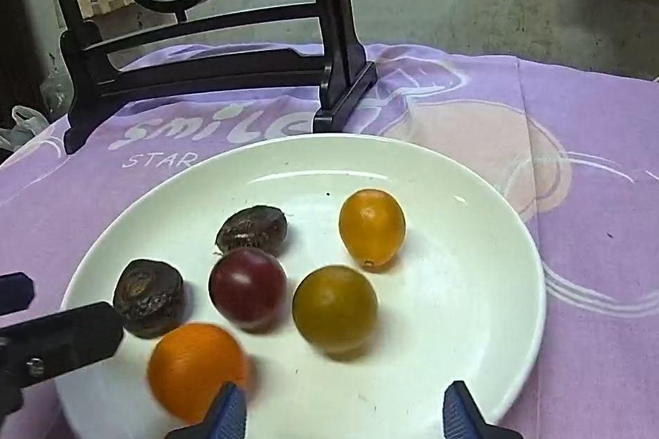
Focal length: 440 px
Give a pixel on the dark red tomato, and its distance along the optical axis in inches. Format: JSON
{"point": [248, 289], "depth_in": 7.7}
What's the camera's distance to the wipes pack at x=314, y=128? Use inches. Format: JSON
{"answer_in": null}
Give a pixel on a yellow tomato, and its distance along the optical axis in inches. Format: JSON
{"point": [372, 227], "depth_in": 8.8}
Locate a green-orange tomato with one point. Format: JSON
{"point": [335, 308]}
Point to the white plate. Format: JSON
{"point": [414, 435]}
